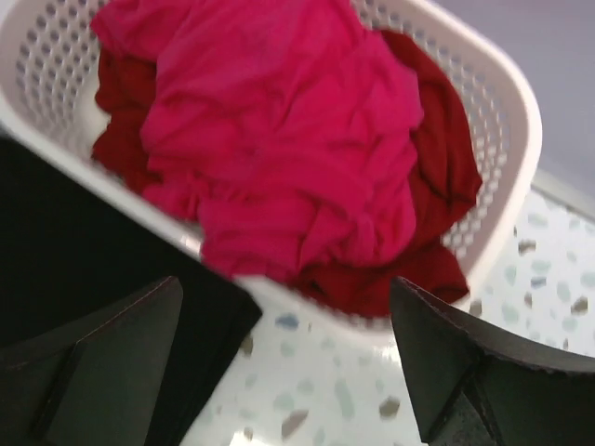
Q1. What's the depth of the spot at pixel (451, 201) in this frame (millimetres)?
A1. 278 mm

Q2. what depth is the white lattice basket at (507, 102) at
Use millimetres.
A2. 267 mm

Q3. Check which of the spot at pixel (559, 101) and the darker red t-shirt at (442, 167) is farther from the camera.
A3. the spot at pixel (559, 101)

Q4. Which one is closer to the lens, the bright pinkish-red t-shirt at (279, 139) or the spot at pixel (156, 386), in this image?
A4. the spot at pixel (156, 386)

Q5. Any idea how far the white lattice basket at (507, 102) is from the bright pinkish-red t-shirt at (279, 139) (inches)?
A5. 6.9 in

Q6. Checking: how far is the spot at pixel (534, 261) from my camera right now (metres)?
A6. 0.334 m

